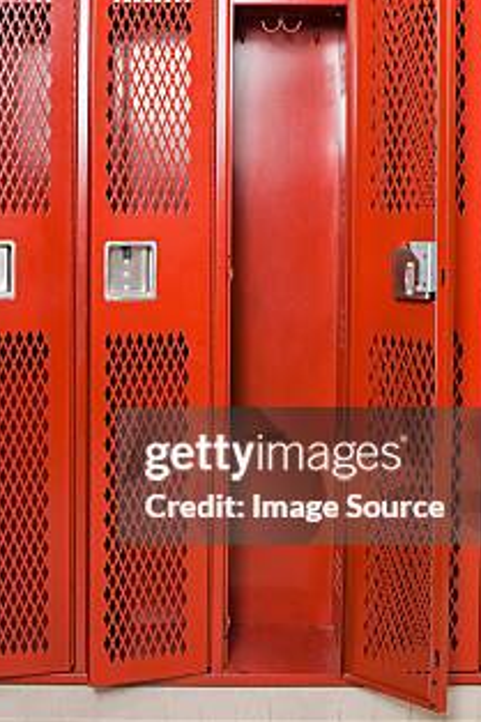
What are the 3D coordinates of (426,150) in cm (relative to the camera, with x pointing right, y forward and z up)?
(49, 325, 55)

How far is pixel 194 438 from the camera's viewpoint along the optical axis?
11.6ft

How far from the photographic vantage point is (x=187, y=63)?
340 centimetres

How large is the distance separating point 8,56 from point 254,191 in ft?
2.88

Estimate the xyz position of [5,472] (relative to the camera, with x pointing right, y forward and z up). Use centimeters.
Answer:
(-65, 348, -31)

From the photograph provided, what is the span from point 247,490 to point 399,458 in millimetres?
582

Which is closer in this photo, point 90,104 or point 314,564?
point 90,104

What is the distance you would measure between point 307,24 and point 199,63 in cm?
53

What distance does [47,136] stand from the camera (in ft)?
11.2

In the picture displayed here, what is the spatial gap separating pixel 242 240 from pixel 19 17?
965 millimetres

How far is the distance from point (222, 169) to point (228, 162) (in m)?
0.03

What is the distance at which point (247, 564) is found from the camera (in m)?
3.95

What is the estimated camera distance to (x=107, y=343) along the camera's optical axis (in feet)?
11.2

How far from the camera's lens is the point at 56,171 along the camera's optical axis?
341cm

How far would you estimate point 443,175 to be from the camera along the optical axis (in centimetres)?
317

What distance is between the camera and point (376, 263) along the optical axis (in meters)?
3.47

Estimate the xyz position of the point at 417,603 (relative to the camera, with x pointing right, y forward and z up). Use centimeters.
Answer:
(47, 338, -64)

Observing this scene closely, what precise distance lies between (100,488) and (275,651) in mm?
753

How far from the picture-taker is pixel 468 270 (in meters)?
3.50

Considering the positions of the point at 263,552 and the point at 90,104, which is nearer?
the point at 90,104
